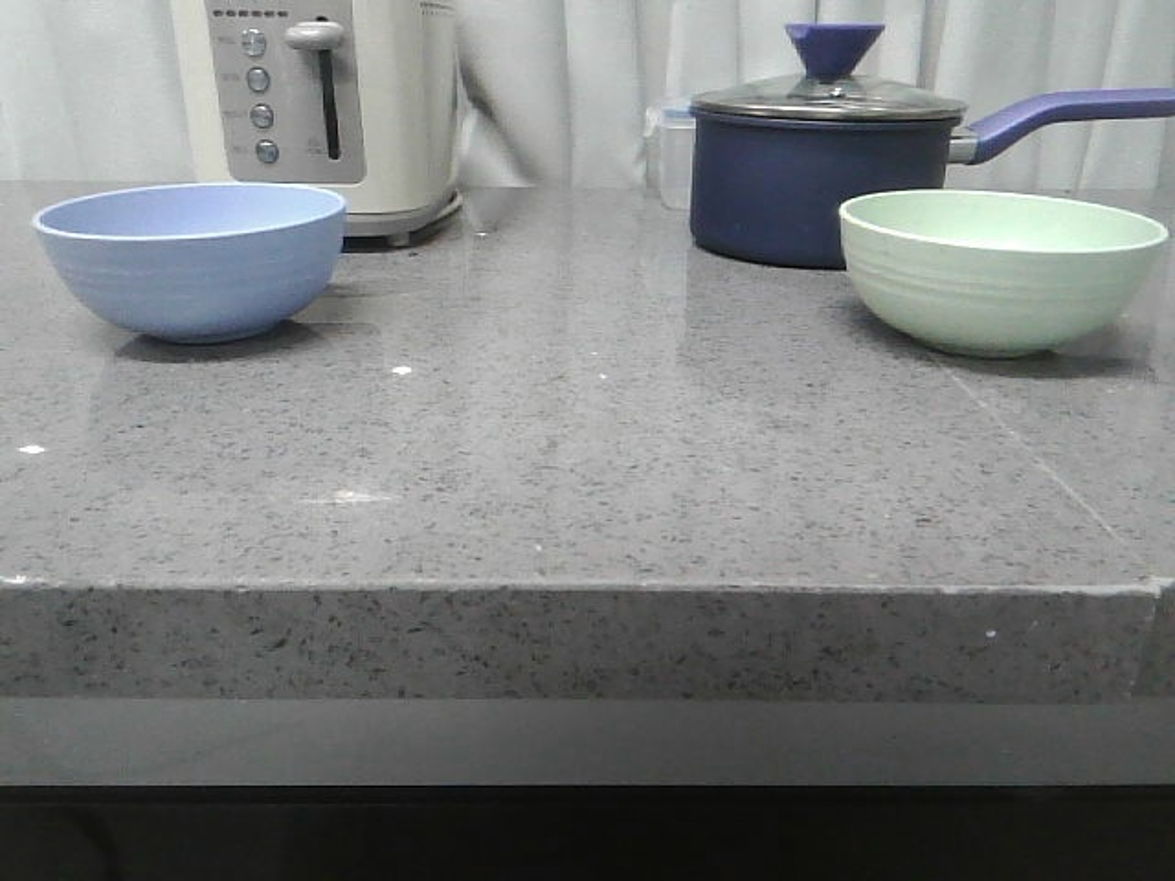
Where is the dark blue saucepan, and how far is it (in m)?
(777, 164), 0.528 m
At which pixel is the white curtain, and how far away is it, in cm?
(557, 92), 83.6 cm
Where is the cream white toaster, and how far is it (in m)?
(351, 100), 0.542 m
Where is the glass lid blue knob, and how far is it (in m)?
(836, 54), 0.554 m
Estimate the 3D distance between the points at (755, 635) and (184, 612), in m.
0.16
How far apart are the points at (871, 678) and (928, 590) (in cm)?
3.1
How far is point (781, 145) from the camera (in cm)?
52.2
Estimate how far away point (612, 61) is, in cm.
78.0
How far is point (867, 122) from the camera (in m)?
0.51
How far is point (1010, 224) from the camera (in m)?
0.46
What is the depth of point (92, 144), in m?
0.82
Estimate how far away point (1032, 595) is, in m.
0.24
